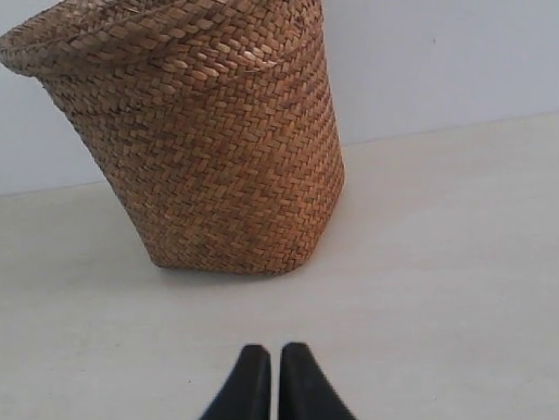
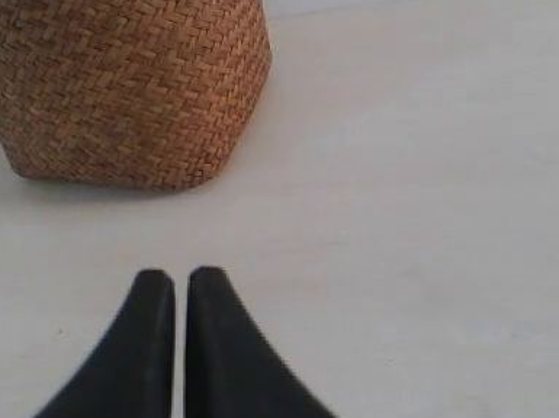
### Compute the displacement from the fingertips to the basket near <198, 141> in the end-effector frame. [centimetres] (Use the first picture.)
5 centimeters to the left / 0 centimeters up / 27 centimeters forward.

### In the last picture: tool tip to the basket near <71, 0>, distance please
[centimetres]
About 28 centimeters.

